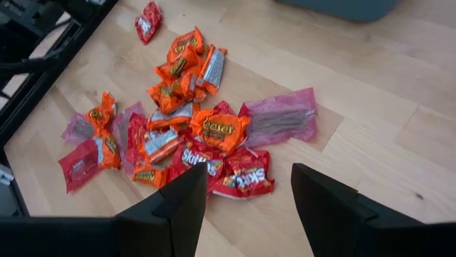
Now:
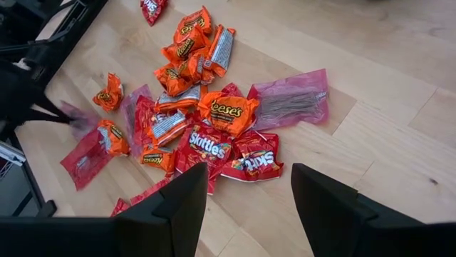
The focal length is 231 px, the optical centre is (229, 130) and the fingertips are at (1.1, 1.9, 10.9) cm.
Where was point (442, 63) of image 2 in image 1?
[422, 83]
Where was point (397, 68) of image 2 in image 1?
[381, 86]
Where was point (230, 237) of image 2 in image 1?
[223, 255]
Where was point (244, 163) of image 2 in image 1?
[236, 180]
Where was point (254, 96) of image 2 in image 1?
[245, 114]
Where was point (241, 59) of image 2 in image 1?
[233, 77]
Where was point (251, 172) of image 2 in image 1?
[242, 189]
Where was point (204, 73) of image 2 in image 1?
[197, 92]
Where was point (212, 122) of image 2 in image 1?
[204, 139]
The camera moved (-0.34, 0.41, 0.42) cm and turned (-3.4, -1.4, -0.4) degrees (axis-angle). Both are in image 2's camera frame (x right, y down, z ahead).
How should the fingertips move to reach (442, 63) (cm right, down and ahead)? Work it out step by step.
Match in image 1: (422, 83)
Lens distortion: small
Without the rotation = (422, 83) rotated by (3.4, 1.4, 0.4) degrees = (435, 69)
Disparity in x = 435 − 442 = -7 px, too small to triangulate
Depth ≈ 22.4 cm
Right of the camera = (x − centre x) × depth ÷ focal length = (442 − 229) × 22.4 ÷ 231 = 20.7 cm
Down from the camera = (y − centre y) × depth ÷ focal length = (63 − 130) × 22.4 ÷ 231 = -6.5 cm
Offset = (right, down, depth) − fingertips = (20.7, -6.5, 22.4) − (1.1, 1.9, 10.9) = (19.6, -8.4, 11.5) cm
Would closing now pinch that exact spot? no
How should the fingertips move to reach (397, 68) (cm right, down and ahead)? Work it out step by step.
Match in image 1: (381, 86)
Lens distortion: small
Without the rotation = (381, 86) rotated by (3.4, 1.4, 0.4) degrees = (392, 72)
Disparity in x = 392 − 397 = -5 px, too small to triangulate
Depth ≈ 23.9 cm
Right of the camera ≈ 17.6 cm
Down from the camera ≈ -6.5 cm
Offset = (right, down, depth) − fingertips = (17.6, -6.5, 23.9) − (1.1, 1.9, 10.9) = (16.5, -8.4, 13.0) cm
Would closing now pinch that exact spot? no
